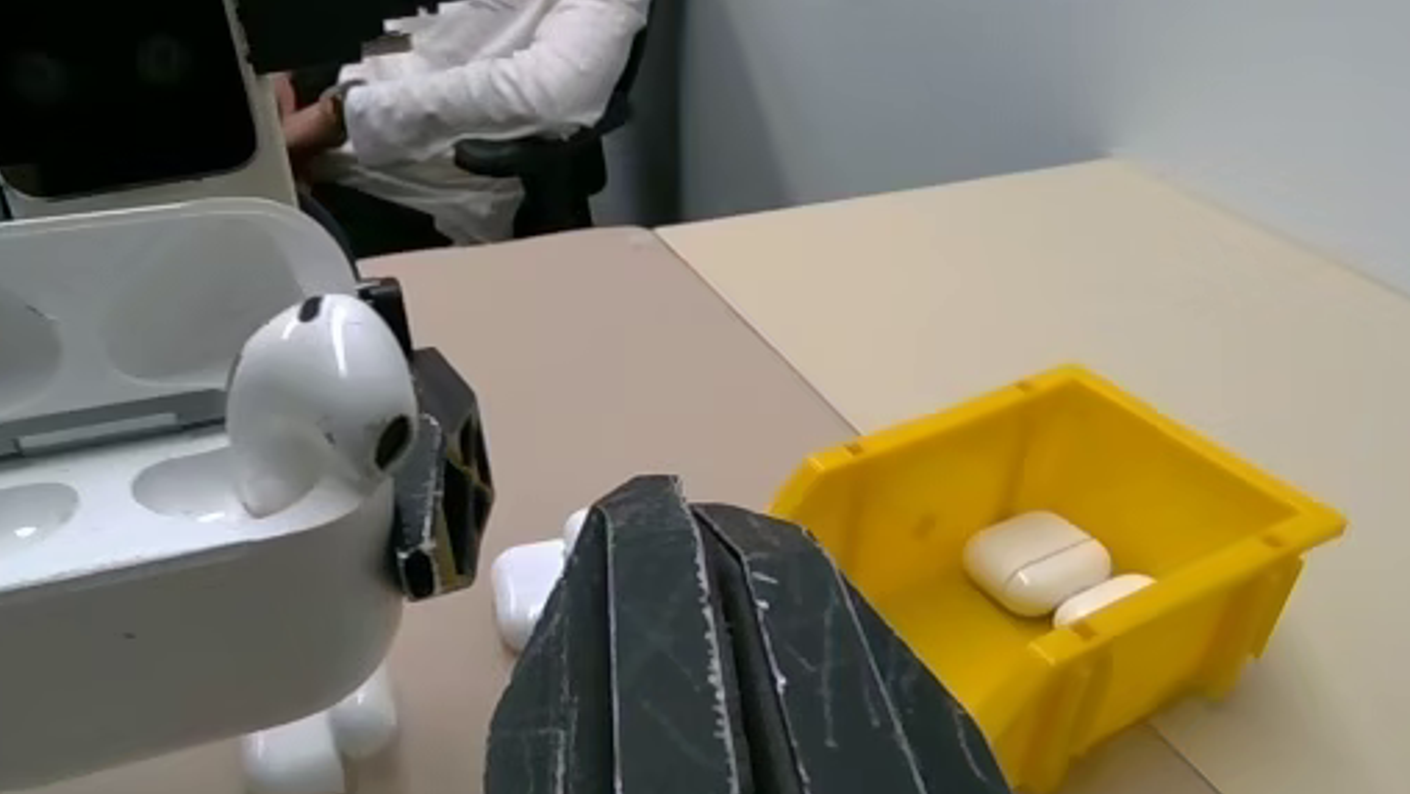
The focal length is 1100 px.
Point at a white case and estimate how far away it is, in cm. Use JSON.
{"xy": [48, 603], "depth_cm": 9.3}
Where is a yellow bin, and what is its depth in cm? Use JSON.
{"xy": [1183, 514], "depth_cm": 38.5}
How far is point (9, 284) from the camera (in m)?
0.106
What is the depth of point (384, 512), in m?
0.105
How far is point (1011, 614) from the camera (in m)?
0.399
